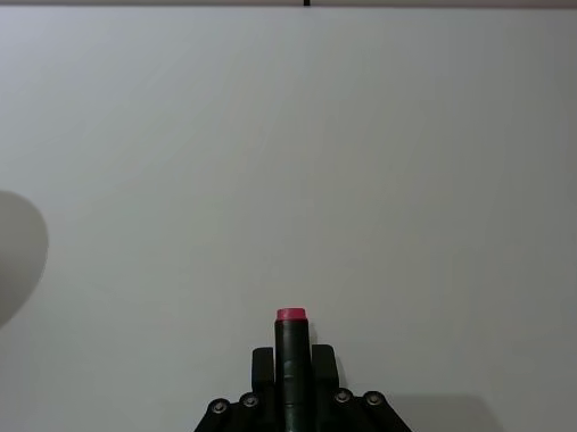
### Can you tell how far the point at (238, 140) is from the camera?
27 centimetres or so.

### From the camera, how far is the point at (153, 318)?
Close to 21 centimetres.

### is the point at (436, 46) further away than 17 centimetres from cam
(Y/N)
Y

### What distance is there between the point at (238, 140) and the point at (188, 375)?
I'd say 14 centimetres.

